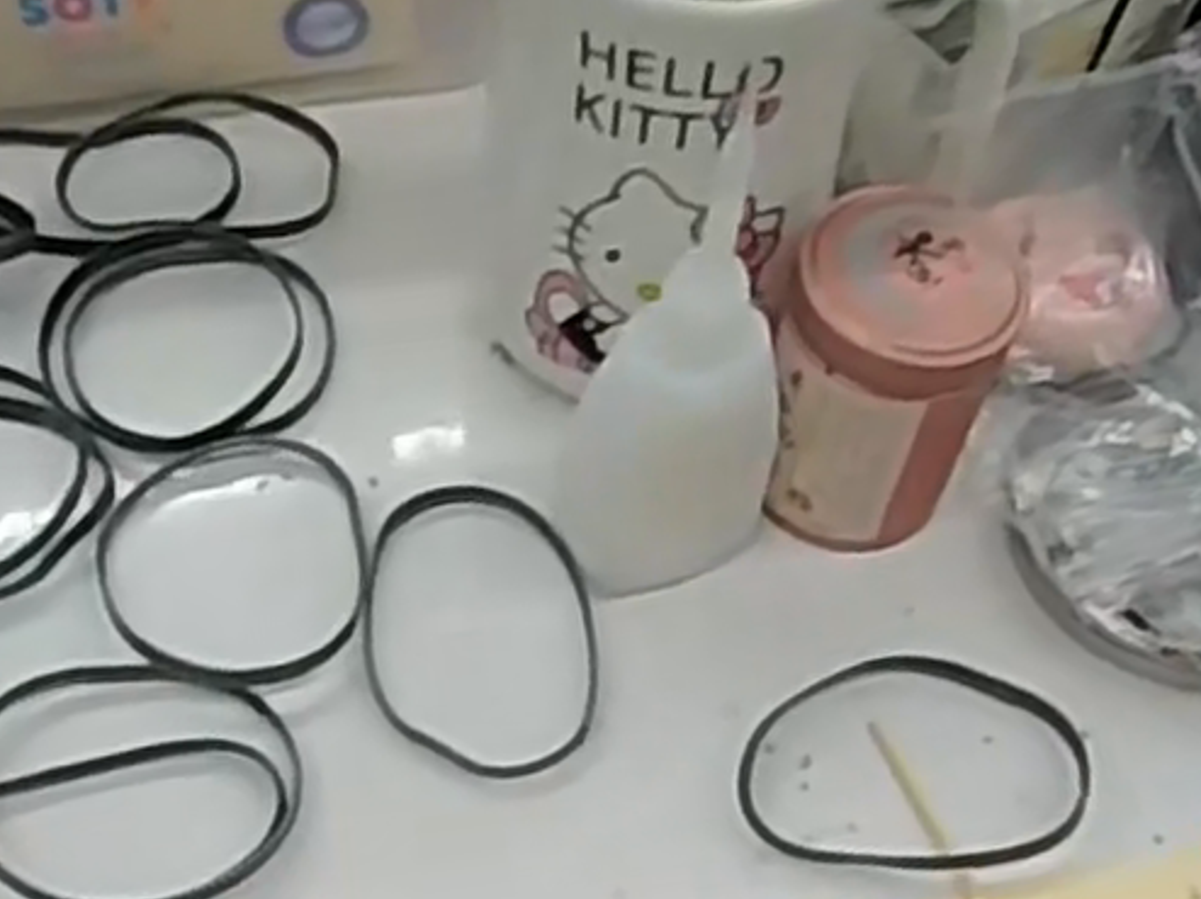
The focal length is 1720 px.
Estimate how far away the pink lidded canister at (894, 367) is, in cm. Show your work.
Opposite edges: (938, 192), (820, 545)
Physical size ≈ 7.7 cm
Size in the image = sqrt((938 - 820)^2 + (545 - 192)^2) = 372 px
Depth = focal length * physical size / size in the image = 1720 * 7.7 / 372 = 35.6 cm
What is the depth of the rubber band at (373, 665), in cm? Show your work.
Opposite edges: (479, 484), (479, 780)
Physical size ≈ 6.1 cm
Size in the image = 780 - 484 = 296 px
Depth = focal length * physical size / size in the image = 1720 * 6.1 / 296 = 35.4 cm
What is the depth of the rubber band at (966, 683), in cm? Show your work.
Opposite edges: (740, 754), (1091, 772)
Physical size ≈ 7.0 cm
Size in the image = sqrt((1091 - 740)^2 + (772 - 754)^2) = 351 px
Depth = focal length * physical size / size in the image = 1720 * 7.0 / 351 = 34.3 cm
